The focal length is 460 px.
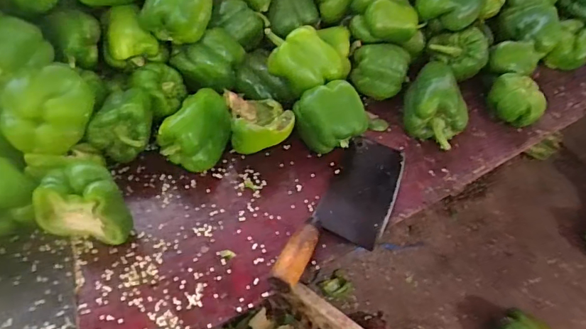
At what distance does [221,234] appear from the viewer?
0.58 m

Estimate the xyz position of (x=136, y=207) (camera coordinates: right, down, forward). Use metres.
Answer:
(-0.201, 0.056, 0.594)

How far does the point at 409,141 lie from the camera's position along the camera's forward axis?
2.309 ft

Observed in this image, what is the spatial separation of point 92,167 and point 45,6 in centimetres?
23.6

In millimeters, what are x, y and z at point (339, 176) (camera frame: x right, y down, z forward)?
(66, 17, 647)

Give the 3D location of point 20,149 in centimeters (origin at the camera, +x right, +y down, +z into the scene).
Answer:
(-30.8, -1.7, 52.3)

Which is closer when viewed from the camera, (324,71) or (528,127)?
(324,71)

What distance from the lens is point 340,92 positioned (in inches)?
24.38

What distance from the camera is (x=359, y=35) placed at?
72.5 centimetres

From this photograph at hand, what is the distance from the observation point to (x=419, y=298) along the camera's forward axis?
34.81 inches

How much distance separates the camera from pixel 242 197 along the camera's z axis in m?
0.61

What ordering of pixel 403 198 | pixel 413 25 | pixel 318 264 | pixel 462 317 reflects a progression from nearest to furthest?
pixel 318 264
pixel 403 198
pixel 413 25
pixel 462 317

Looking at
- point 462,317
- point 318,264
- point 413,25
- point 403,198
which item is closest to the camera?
point 318,264

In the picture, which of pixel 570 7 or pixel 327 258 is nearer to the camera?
pixel 327 258

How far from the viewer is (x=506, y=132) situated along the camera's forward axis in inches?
29.20

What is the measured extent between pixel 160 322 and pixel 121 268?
8.2cm

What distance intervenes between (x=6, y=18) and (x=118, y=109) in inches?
6.36

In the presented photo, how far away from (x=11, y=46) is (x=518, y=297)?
0.94 metres

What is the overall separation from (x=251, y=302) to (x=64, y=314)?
0.20 meters

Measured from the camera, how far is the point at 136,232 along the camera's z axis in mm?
570

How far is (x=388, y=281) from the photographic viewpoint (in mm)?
905

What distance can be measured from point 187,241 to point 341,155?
252 mm

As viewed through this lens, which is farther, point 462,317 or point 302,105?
point 462,317
